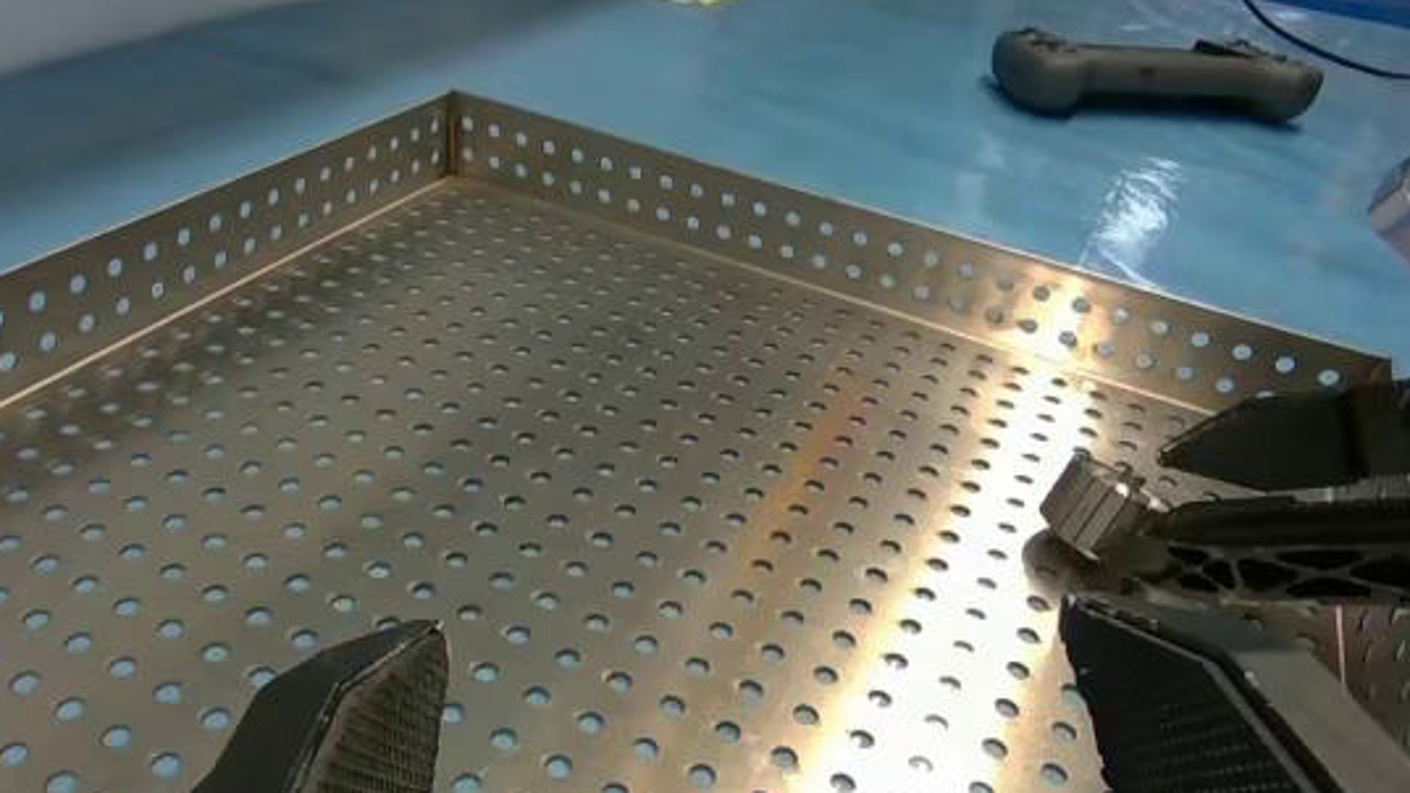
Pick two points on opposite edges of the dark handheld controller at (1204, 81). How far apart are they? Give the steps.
True size ≈ 23.2 cm
Endpoints: (992, 69), (1320, 89)
Apparent size = √((1320 - 992)² + (89 - 69)²) = 329 px
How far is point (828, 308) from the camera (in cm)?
40.2
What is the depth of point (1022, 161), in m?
0.59
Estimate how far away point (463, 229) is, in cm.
41.8
